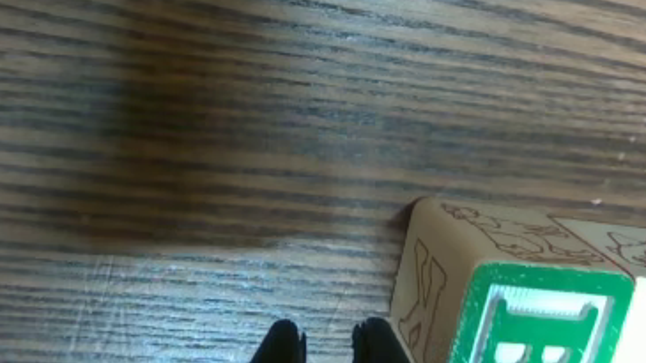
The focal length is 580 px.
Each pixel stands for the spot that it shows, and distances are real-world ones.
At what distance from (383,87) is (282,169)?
2.5 cm

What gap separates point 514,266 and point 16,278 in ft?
0.296

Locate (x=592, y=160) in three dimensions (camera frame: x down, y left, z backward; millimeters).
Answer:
(-5, -57, -121)

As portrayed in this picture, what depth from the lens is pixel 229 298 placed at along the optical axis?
118mm

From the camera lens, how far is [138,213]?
11.0 cm

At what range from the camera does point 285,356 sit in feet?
0.264

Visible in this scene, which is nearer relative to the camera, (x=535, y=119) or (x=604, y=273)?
(x=604, y=273)

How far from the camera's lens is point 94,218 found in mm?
109

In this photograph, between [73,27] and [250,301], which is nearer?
[73,27]

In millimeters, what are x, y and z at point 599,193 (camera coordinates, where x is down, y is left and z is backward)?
(3, -60, -124)

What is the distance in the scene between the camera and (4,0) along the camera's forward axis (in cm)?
9.5

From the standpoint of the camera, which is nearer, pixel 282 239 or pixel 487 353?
pixel 487 353

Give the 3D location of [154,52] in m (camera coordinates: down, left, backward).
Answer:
(-0.023, 0.030, -0.101)

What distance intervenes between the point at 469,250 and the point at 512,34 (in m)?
0.045

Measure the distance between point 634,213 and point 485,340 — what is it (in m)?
0.057

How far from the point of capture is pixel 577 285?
9.4cm

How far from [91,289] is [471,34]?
89 mm

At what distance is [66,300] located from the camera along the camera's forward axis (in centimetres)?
11.3

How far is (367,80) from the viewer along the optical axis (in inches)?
4.29

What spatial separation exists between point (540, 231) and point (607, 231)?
20 mm

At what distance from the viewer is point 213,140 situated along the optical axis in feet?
0.354
